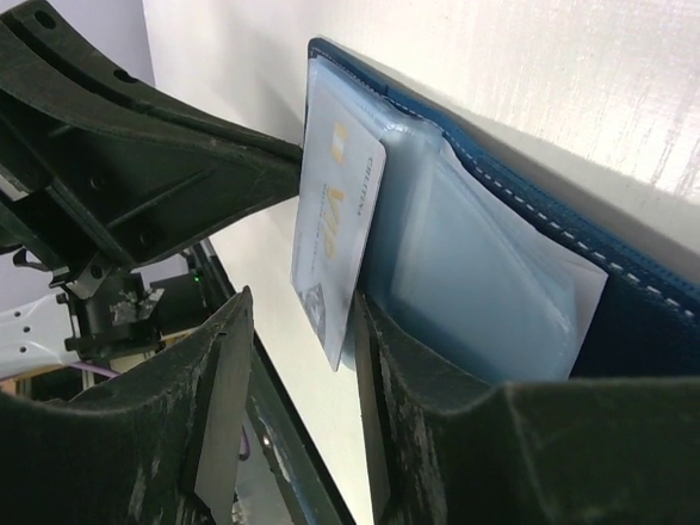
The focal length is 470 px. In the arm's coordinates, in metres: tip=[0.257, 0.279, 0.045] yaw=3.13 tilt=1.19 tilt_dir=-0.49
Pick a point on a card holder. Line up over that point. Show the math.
Card holder: pixel (645, 325)
Going straight down, the gripper lands at: (336, 294)
Gap right in the image ~ 0.085 m
Gap up in the image ~ 0.037 m (measured parallel to the ground, though from here the point appears below the landing spot)
Image right, in the arm's axes = (cos(yaw), sin(yaw)) = (cos(3.13), sin(3.13)) = (-1.000, 0.012)
Image up, in the arm's axes = (-sin(yaw), cos(yaw)) = (-0.012, -1.000)
Move = gap right * image right + gap up * image up = 0.085 * (-1.000, 0.012) + 0.037 * (-0.012, -1.000) = (-0.085, -0.036) m
Goal = tip + move = (0.257, 0.279) + (-0.085, -0.036) = (0.172, 0.243) m
Distance to move = sqrt((-0.085)**2 + (-0.036)**2) = 0.092 m
Already lined up (within 0.02 m)? 0.092 >= 0.02, so no
